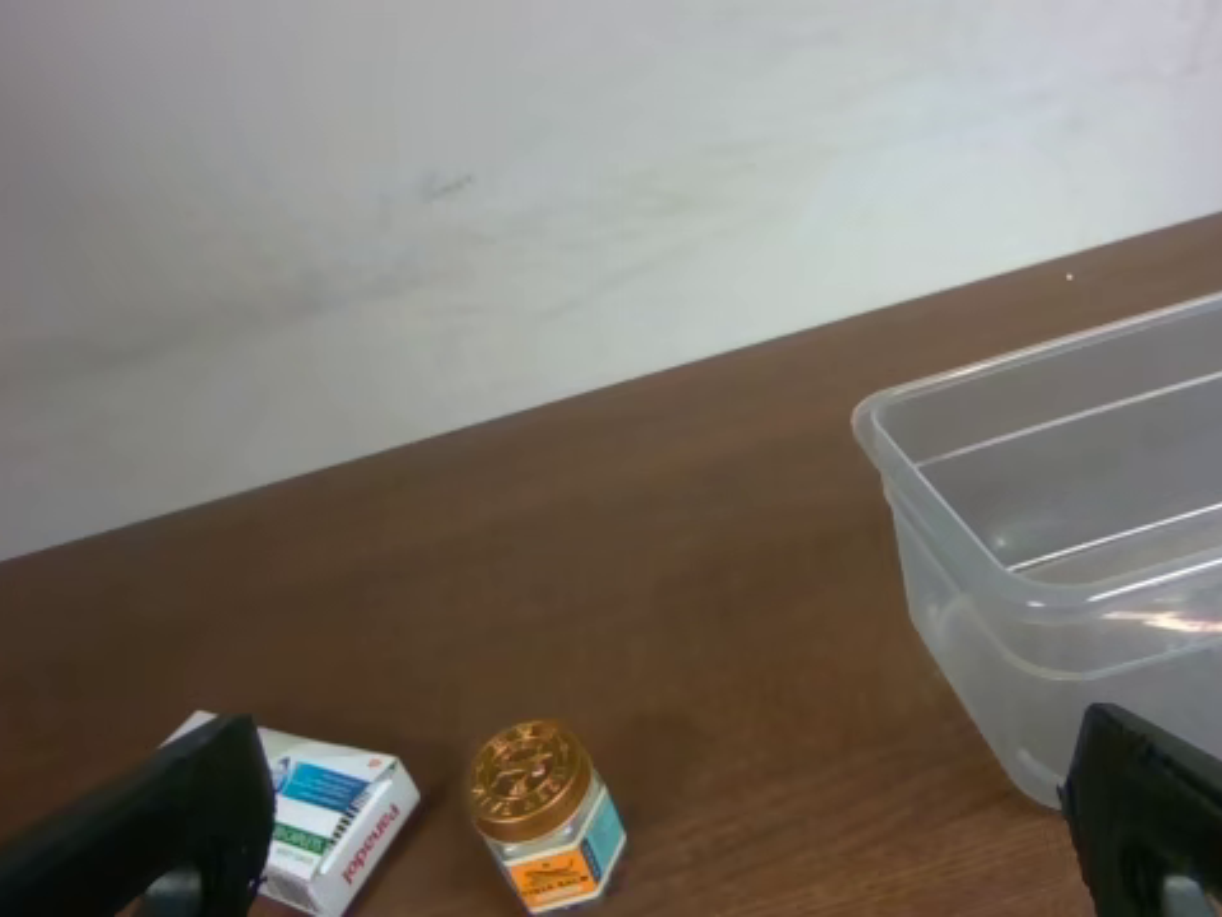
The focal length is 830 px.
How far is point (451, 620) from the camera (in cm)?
42.8
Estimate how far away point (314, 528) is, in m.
0.548
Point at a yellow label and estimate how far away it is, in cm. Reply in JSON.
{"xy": [553, 880], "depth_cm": 26.3}
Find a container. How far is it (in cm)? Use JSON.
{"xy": [1187, 485], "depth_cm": 34.9}
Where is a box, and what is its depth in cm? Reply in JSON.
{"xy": [344, 788], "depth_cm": 30.2}
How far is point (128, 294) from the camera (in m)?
0.545
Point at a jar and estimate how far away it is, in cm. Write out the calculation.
Pixel: (540, 801)
Edges: (489, 847), (604, 785)
Size in the image = sqrt((604 - 489)^2 + (847 - 785)^2) = 131 px
Actual size: about 3.9 cm
Depth = focal length * actual size / size in the image = 830 * 3.9 / 131 = 24.7 cm
